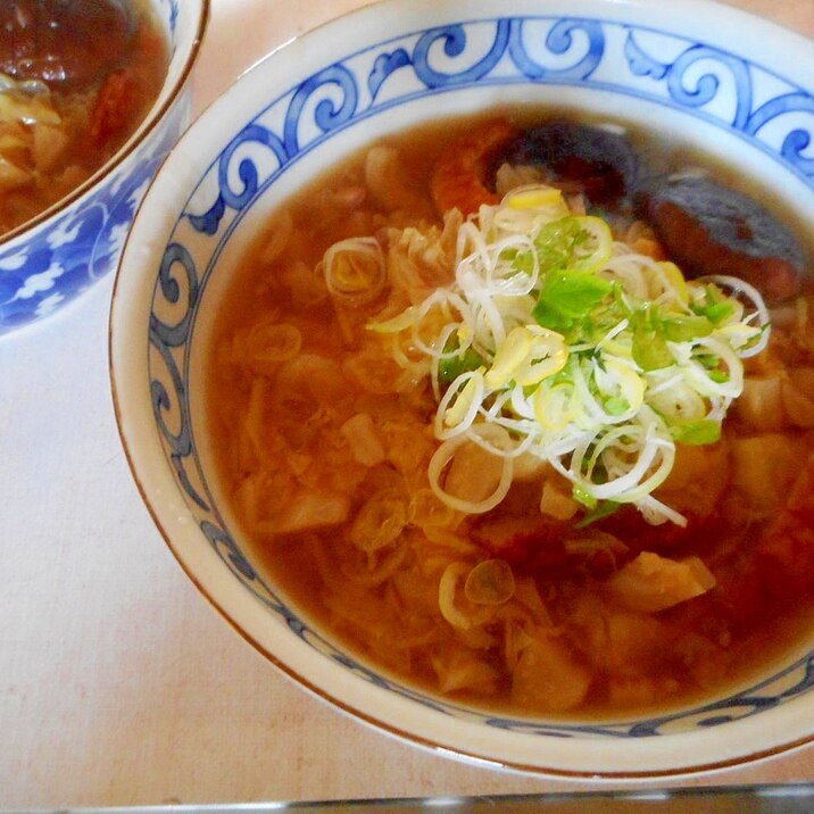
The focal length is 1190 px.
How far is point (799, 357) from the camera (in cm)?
29.8
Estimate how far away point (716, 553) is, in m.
0.277
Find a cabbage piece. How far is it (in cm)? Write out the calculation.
Pixel: (658, 582)
Edges: (606, 589), (713, 576)
Size in pixels = √((713 - 606)² + (589 - 576)²) = 108 px
Real size ≈ 2.4 cm
Depth = focal length × real size / size in pixels = 1190 × 2.4 / 108 = 26.4 cm
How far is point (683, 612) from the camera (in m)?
0.269
